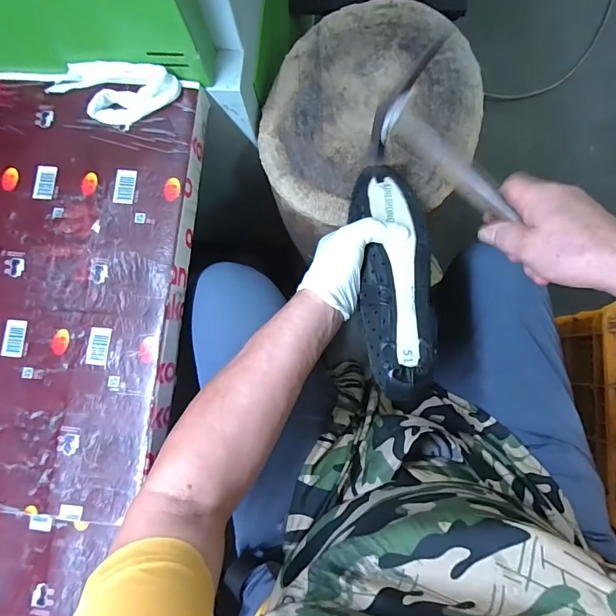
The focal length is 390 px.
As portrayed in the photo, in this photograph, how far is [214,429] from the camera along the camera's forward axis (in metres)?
0.339

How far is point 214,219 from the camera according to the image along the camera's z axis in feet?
2.468

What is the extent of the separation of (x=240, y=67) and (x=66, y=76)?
0.196 m

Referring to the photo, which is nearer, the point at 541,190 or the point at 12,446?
the point at 541,190

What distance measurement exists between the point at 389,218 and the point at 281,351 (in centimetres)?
19.3

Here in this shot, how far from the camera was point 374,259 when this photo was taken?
424mm

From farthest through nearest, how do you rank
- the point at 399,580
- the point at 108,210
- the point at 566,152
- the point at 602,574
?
1. the point at 566,152
2. the point at 108,210
3. the point at 399,580
4. the point at 602,574

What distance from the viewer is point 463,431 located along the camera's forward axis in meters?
0.478

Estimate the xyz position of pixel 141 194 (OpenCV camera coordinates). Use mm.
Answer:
(-183, -125, 432)

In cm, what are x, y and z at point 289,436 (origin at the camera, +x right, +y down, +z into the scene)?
(-2.1, 14.2, 43.4)

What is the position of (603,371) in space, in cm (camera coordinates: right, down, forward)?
(54.8, 11.9, 72.8)

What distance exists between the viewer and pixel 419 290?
1.327 feet

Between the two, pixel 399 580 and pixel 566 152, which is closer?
pixel 399 580

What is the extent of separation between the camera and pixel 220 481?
0.330 meters

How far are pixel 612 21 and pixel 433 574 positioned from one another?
5.312ft

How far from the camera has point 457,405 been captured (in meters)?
0.499

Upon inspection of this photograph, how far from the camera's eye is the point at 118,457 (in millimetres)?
391

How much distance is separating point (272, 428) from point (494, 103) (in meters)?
1.208

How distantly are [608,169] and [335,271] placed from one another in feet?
3.919

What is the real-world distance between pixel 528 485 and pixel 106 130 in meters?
0.608

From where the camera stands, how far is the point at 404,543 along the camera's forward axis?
0.291 meters

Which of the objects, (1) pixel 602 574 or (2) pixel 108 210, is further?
(2) pixel 108 210

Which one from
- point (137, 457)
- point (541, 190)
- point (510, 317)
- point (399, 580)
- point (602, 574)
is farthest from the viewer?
point (510, 317)
